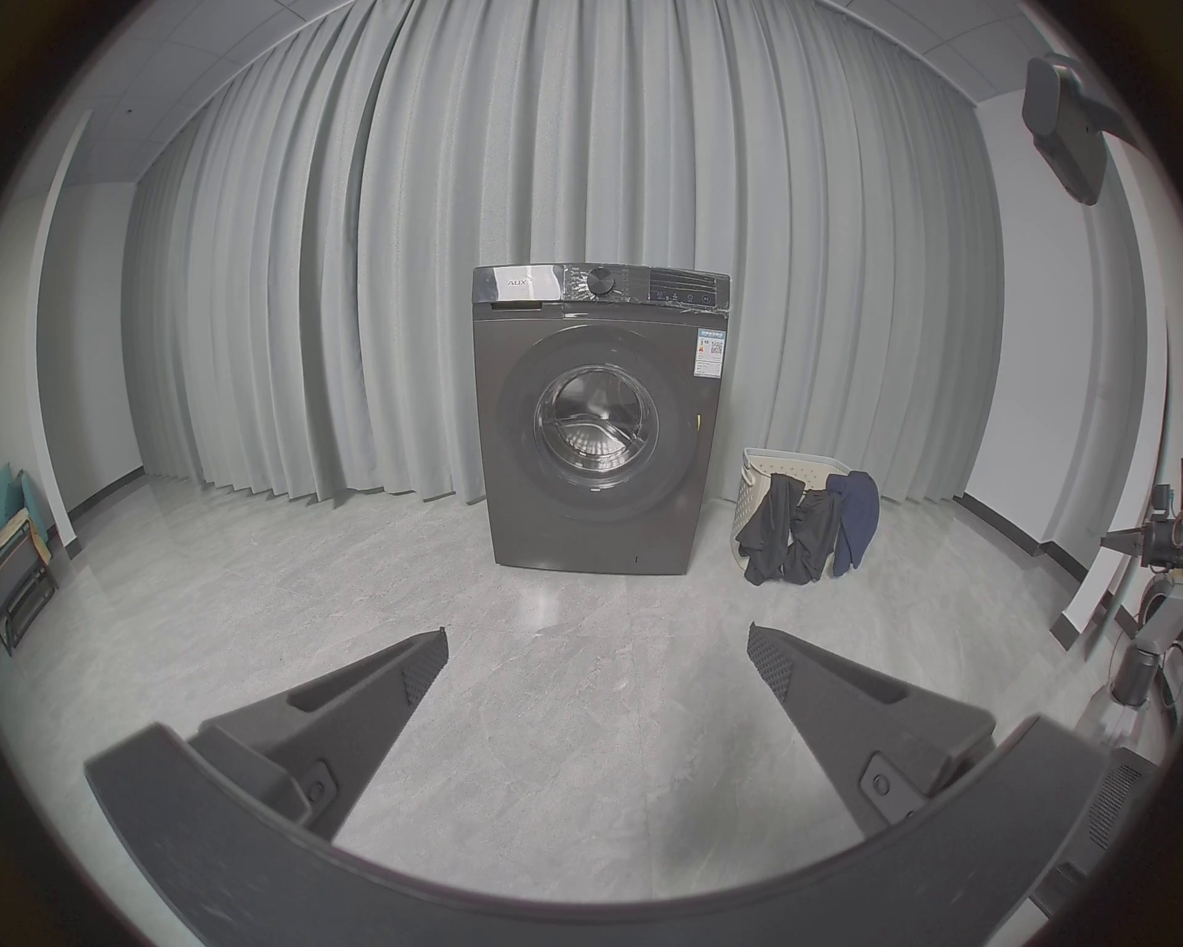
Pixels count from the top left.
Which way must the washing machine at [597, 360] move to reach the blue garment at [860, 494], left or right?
Right
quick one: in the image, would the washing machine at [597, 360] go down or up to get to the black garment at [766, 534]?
Down
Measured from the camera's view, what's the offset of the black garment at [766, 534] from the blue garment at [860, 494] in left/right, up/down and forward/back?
0.297 meters left, 0.110 meters down, 0.063 meters forward
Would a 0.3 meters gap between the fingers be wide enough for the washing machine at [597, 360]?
No
